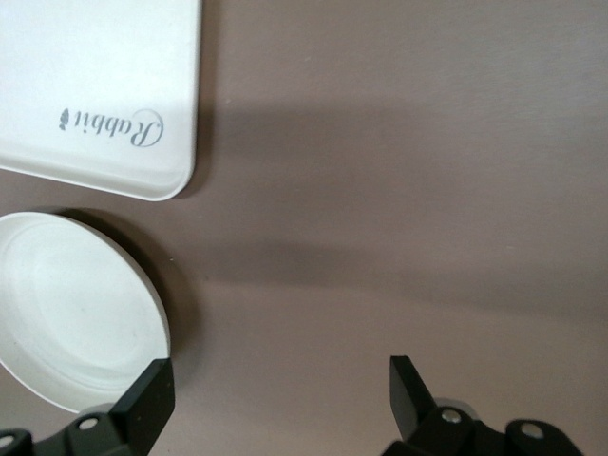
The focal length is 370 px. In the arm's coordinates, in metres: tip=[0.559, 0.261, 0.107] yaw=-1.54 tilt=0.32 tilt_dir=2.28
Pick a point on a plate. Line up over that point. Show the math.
Plate: pixel (66, 313)
Where the gripper would land: (327, 266)
Error right in the image ≈ -0.242 m
Error up in the image ≈ -0.067 m
Image right, in the arm's axes = (cos(yaw), sin(yaw)) = (cos(-1.54), sin(-1.54)) = (0.031, -1.000)
Image up, in the arm's axes = (-sin(yaw), cos(yaw)) = (1.000, 0.031)
Move = error right · image right + error up · image up = -0.242 · (0.031, -1.000) + (-0.067) · (1.000, 0.031) = (-0.075, 0.240) m
New position = tip + move = (0.559, 0.261) + (-0.075, 0.240) = (0.484, 0.501) m
Distance to move = √((-0.075)² + 0.240²) = 0.251 m
Lined up before the move (within 0.02 m)? 0.251 ≥ 0.02, so no
